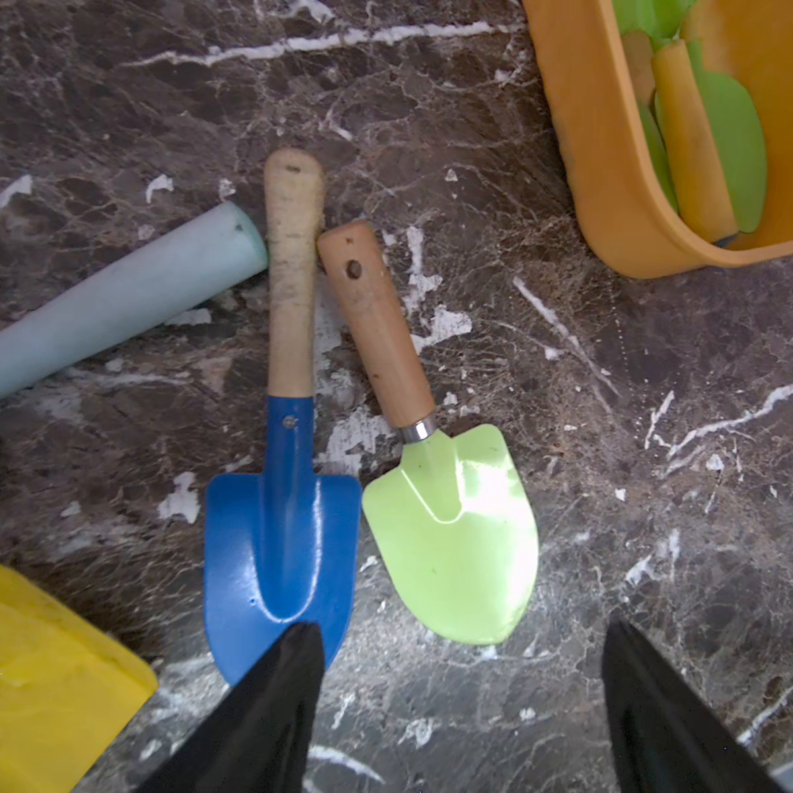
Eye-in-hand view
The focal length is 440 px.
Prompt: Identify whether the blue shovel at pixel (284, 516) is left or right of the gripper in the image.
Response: Left

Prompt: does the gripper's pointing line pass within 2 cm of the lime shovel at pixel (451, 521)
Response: No

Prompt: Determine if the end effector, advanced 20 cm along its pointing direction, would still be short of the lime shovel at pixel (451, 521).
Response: No

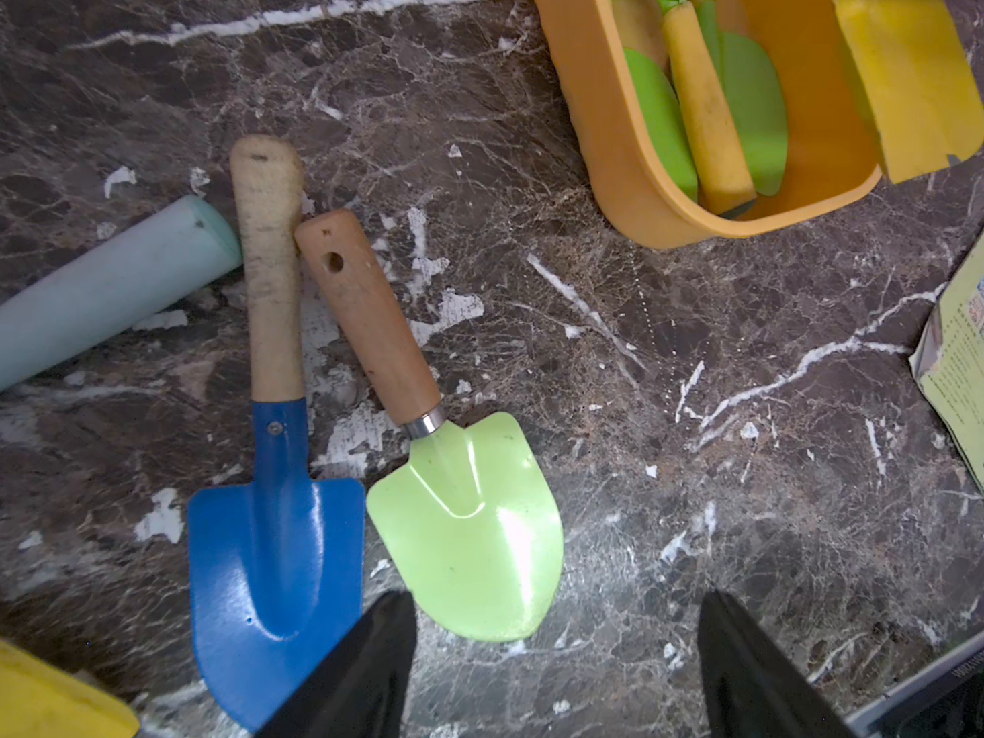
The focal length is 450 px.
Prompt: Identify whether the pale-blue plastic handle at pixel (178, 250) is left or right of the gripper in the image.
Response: Left

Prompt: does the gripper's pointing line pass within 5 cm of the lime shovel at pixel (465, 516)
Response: No

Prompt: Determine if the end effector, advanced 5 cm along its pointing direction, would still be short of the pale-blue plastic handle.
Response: Yes

